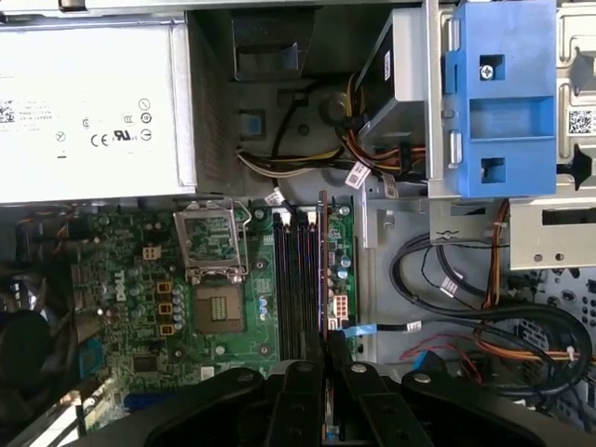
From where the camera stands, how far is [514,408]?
89 mm

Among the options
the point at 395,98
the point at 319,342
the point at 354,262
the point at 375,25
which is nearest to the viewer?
the point at 319,342

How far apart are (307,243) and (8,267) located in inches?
7.99

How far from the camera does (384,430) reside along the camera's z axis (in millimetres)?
78

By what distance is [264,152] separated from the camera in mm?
318

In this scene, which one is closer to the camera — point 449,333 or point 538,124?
point 538,124

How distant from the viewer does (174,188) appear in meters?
0.168

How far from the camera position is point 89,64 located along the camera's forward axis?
164 millimetres

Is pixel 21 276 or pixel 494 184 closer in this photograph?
pixel 494 184

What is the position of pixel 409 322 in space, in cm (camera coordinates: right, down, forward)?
(10.1, 8.7, 33.4)

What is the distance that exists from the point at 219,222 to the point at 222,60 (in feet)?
0.421

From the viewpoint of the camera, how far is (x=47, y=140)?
166mm

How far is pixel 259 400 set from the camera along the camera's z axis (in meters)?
0.103

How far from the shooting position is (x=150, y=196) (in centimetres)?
17.3

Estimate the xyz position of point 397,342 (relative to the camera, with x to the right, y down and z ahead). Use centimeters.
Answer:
(9.0, 10.5, 33.6)

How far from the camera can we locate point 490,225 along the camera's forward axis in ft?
0.886

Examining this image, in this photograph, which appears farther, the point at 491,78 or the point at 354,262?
the point at 354,262

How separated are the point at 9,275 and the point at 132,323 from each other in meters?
0.121

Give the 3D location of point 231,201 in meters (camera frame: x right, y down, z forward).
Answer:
(-0.052, -0.020, 0.285)

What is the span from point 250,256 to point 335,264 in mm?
73

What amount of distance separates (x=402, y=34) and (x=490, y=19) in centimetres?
3.6

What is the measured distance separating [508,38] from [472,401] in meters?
0.146

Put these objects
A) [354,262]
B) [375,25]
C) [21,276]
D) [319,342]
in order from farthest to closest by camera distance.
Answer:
[354,262] → [21,276] → [375,25] → [319,342]
